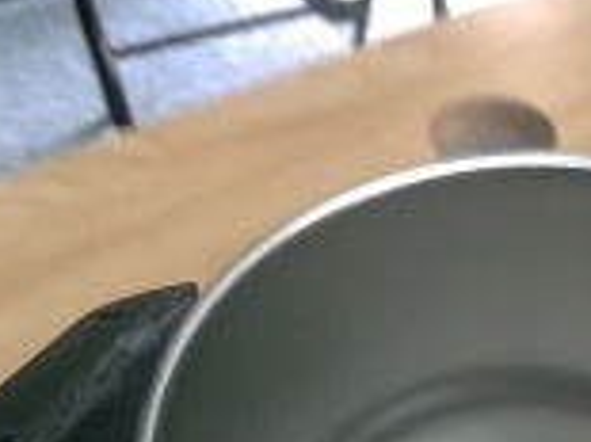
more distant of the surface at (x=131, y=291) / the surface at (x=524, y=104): the surface at (x=524, y=104)
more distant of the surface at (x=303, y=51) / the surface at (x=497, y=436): the surface at (x=303, y=51)
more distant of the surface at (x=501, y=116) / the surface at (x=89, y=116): the surface at (x=89, y=116)
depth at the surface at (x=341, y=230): 0.087 metres
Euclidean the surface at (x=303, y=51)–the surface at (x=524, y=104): 1.243 metres
